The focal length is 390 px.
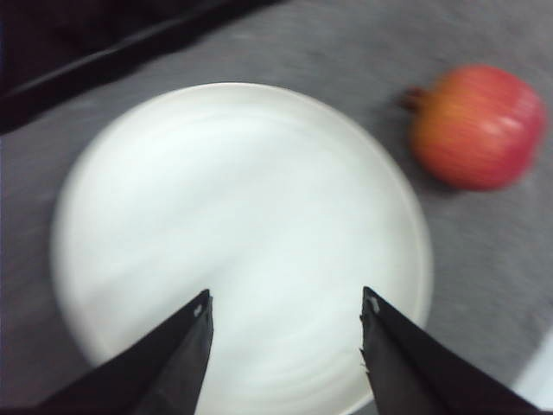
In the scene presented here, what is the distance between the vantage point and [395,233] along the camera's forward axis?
0.887 feet

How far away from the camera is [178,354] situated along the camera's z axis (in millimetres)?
89

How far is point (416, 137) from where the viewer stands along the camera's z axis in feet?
0.881

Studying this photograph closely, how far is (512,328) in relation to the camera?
0.265m

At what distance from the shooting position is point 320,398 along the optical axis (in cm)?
22.4

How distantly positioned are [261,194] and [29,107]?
149mm

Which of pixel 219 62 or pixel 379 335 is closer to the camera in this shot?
pixel 379 335

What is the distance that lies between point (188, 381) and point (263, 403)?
0.136 metres

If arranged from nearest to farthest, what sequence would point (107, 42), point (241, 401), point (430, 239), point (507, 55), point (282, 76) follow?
point (241, 401) < point (107, 42) < point (430, 239) < point (282, 76) < point (507, 55)

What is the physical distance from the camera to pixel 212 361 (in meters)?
0.218

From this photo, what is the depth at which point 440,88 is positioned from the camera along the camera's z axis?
0.831 feet

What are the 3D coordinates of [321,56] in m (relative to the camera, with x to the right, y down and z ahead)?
(0.027, -0.120, 0.313)

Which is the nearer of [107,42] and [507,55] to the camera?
[107,42]

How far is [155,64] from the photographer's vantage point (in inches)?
11.00

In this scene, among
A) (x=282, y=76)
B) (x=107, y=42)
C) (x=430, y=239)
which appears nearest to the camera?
(x=107, y=42)

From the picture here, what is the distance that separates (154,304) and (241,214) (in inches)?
2.89

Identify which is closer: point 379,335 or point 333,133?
point 379,335

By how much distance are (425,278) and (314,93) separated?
0.156 m

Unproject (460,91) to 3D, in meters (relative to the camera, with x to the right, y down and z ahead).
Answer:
(0.106, -0.071, 0.241)

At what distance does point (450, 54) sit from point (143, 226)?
0.290 metres

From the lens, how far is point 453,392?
0.240 ft

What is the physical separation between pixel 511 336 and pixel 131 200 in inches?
10.21

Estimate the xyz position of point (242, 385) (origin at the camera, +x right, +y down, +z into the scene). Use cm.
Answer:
(-2.5, 9.8, 21.8)
